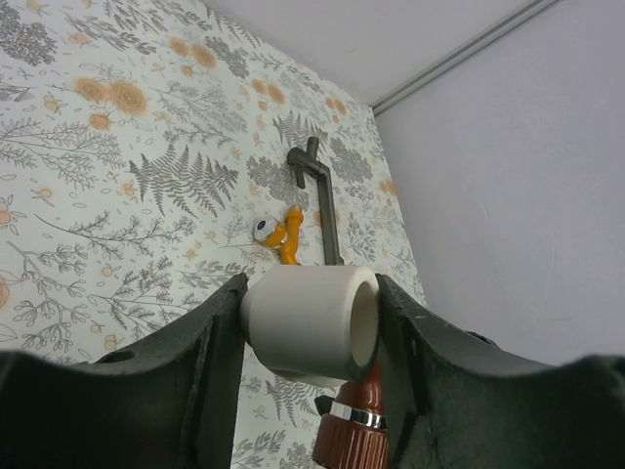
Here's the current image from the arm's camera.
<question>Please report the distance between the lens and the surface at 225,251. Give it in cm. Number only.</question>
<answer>48</answer>
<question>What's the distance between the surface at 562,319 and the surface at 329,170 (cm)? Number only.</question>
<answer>53</answer>
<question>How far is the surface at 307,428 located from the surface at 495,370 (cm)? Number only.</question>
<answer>47</answer>
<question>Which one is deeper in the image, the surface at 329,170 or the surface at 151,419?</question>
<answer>surface at 329,170</answer>
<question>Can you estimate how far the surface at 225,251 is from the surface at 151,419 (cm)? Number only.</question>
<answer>43</answer>
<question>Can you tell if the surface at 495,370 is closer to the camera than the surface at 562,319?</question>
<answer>Yes.</answer>
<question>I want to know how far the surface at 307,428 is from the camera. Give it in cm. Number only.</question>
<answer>47</answer>
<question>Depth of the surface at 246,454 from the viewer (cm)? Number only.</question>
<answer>41</answer>
